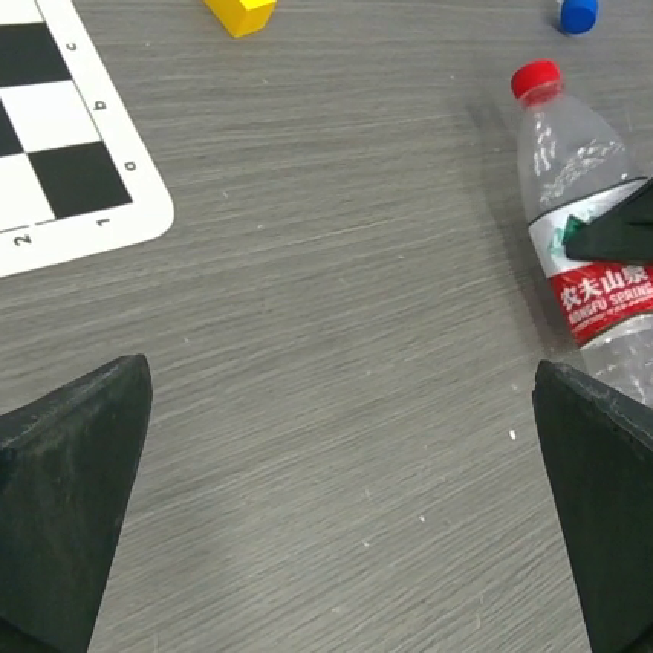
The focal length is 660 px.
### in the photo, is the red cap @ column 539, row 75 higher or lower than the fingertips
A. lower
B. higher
B

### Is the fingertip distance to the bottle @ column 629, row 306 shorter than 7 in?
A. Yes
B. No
B

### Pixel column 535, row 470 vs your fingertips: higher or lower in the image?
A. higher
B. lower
B

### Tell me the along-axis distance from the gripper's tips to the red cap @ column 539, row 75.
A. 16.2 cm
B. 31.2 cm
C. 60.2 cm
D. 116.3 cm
B

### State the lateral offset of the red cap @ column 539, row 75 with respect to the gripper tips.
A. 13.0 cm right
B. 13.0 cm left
A

